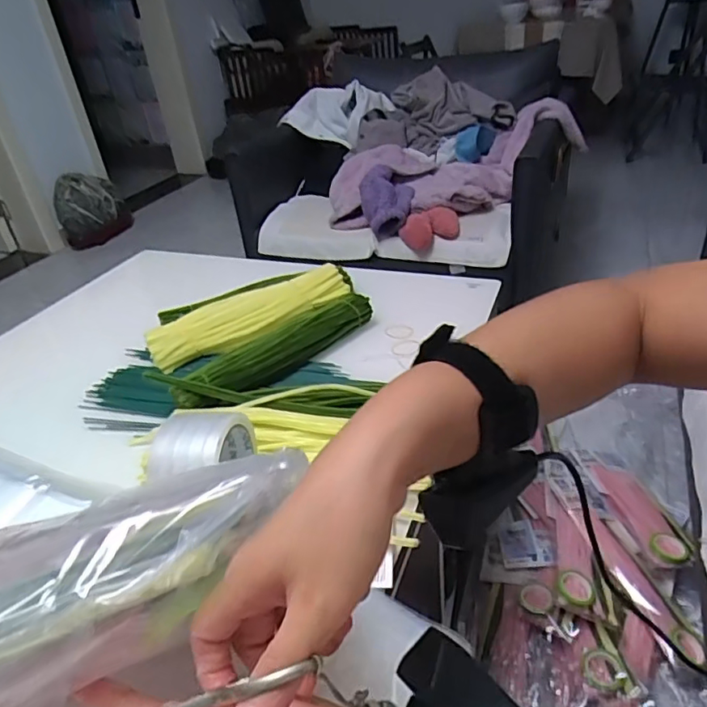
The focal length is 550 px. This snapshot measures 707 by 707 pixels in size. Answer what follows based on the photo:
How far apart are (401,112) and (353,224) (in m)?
0.551

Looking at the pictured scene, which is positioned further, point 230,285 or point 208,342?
point 230,285

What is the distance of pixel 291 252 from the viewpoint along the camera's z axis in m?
1.683

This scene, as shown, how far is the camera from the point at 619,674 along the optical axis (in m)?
0.821

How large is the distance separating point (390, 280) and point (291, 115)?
46.99 inches

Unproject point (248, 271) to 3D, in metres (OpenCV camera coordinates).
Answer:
(-0.216, -0.170, 1.123)

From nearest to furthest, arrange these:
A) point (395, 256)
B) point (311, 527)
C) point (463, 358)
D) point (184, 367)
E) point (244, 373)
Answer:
point (311, 527)
point (463, 358)
point (244, 373)
point (184, 367)
point (395, 256)

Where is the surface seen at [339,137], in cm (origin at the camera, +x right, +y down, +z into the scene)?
(-5.0, -74.9, 186.3)

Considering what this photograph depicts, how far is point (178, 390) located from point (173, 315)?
0.662 ft

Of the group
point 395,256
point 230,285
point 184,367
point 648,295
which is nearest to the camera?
point 648,295

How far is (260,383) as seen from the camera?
707 mm

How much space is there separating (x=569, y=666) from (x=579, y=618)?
0.075 m

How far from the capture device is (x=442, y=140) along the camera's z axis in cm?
176.9

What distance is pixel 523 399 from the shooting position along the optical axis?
268mm

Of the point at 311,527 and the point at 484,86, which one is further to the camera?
the point at 484,86

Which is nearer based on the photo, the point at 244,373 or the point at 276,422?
the point at 276,422

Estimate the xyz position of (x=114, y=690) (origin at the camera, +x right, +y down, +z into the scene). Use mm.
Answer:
(-111, 156, 264)

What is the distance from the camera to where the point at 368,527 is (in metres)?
0.216

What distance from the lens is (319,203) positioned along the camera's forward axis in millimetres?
1726

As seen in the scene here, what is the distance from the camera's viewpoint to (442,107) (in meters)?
1.809

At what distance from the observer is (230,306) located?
822mm

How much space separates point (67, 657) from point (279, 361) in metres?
0.497

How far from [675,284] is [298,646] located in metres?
0.279
